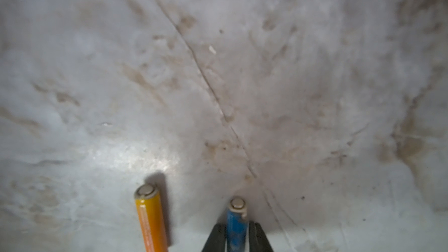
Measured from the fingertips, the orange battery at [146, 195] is 2 in away.
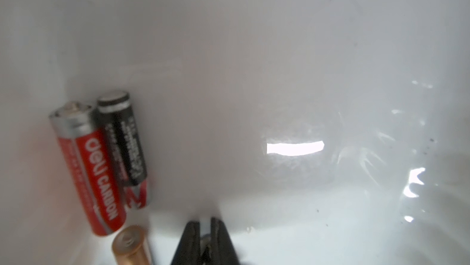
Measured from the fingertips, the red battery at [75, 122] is 3 in away.
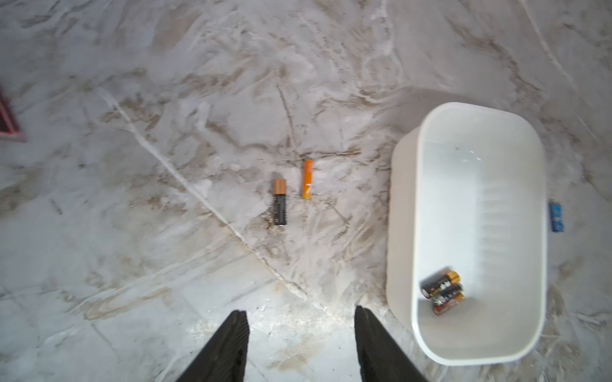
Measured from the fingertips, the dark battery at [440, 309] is 10 in away.
